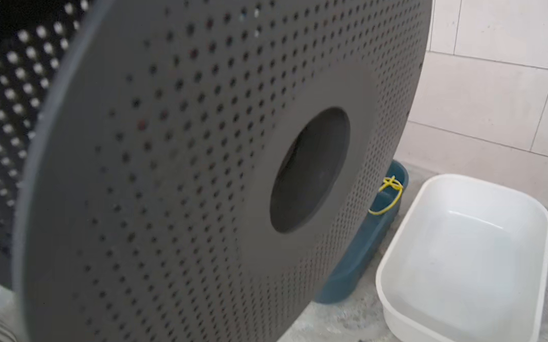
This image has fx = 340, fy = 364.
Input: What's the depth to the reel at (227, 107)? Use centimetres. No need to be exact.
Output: About 9 cm
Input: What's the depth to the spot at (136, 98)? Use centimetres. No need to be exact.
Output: About 7 cm
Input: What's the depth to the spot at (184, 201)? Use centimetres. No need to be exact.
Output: About 9 cm
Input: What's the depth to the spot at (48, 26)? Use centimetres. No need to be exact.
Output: About 10 cm
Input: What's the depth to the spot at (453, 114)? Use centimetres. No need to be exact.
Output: About 53 cm
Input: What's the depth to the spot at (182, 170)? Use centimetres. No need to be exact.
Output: About 8 cm
